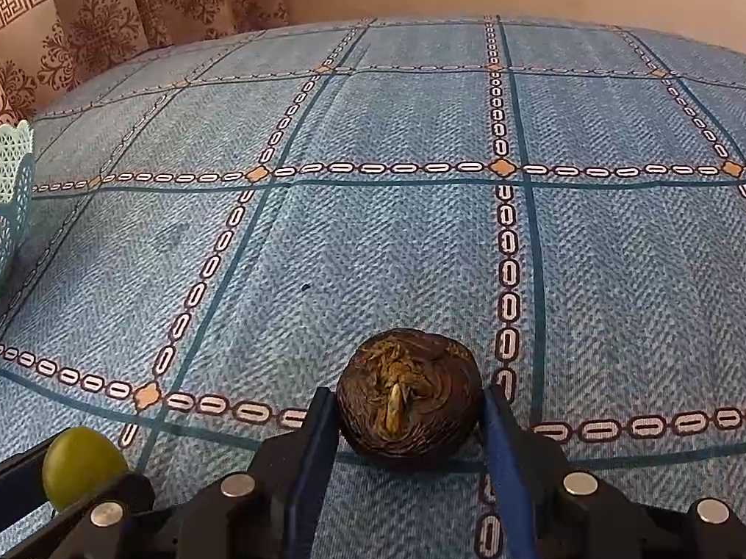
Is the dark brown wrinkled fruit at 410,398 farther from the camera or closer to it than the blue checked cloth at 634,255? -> closer
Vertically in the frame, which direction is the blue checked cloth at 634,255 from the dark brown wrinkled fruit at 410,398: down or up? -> up
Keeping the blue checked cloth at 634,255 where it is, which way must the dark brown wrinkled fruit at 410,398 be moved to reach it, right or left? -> right
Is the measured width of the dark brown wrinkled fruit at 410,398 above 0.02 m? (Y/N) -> Y
